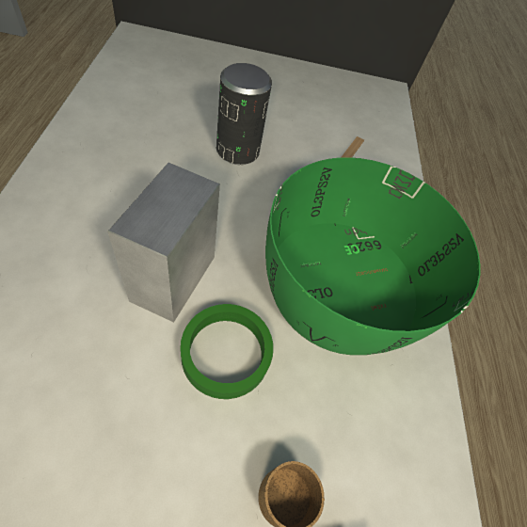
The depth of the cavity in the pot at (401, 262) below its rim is 4.0 inches.
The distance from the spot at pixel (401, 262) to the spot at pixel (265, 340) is 8.8 inches.
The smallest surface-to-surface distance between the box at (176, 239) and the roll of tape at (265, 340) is 0.8 inches.
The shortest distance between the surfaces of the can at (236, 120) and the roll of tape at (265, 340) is 9.4 inches.
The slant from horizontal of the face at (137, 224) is 0 deg.
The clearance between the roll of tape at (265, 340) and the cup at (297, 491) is 2.8 inches.
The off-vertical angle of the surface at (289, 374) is 90 deg.
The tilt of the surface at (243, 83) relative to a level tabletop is 1 deg.
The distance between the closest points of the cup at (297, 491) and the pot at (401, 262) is 4.4 inches.
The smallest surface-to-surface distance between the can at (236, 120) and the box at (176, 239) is 6.2 inches.
